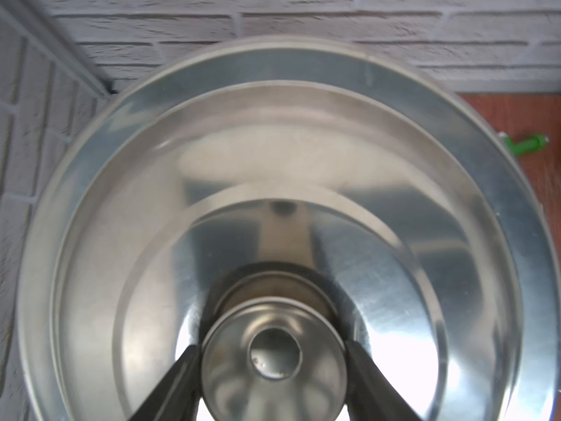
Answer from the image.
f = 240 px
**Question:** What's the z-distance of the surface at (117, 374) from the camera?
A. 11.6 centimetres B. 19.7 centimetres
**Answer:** A

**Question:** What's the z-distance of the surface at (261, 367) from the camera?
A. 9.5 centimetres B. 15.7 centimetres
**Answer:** A

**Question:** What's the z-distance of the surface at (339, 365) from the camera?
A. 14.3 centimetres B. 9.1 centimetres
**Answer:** B

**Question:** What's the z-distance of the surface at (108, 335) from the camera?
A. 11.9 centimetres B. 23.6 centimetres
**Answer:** A

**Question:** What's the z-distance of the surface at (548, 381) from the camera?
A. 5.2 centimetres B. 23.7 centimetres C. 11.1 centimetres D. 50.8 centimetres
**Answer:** C

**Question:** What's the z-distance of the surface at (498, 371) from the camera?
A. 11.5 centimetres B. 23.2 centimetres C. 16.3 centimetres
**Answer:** A

